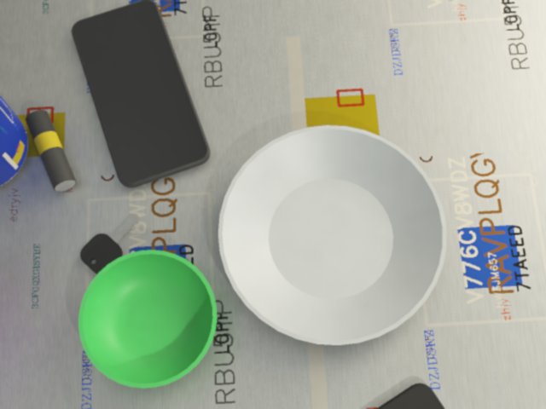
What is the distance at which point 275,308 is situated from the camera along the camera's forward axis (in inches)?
22.19

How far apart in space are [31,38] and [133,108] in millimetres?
114

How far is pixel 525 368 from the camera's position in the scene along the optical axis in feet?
1.852

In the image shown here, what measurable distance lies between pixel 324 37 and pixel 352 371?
0.273m

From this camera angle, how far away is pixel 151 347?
1.867 feet

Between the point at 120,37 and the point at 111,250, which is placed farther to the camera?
the point at 120,37

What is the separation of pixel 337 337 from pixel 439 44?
0.859 ft

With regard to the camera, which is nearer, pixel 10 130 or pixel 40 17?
pixel 10 130

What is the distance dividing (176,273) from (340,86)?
0.203 m

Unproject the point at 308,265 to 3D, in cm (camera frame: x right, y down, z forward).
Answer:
(2.7, 4.6, 58.6)

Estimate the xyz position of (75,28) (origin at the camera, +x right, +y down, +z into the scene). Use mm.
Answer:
(-163, -146, 645)

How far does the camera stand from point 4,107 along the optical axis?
0.571m

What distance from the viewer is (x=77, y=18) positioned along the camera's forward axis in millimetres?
658

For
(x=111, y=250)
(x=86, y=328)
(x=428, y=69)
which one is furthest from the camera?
(x=428, y=69)

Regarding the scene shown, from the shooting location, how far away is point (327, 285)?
581mm

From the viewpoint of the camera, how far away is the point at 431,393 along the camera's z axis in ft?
1.812

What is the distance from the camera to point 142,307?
57.8 centimetres
